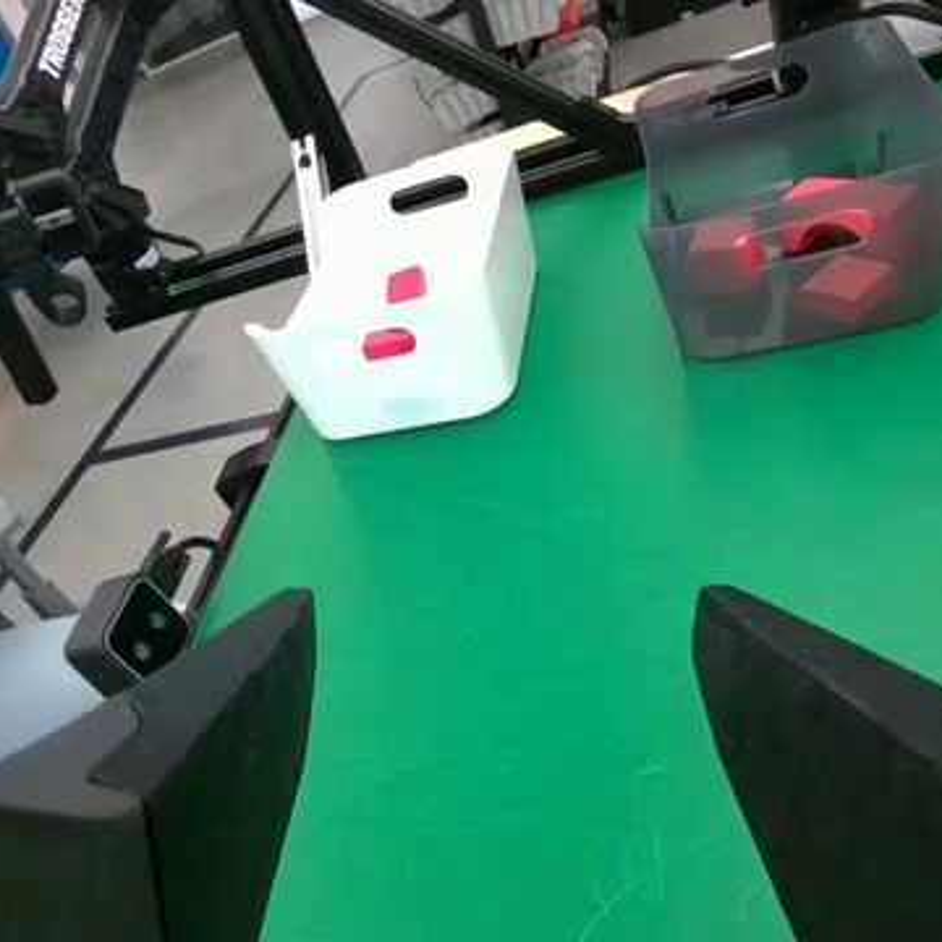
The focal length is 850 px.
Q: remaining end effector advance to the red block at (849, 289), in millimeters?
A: 276 millimeters
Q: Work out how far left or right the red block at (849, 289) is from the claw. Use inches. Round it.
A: 7 inches right
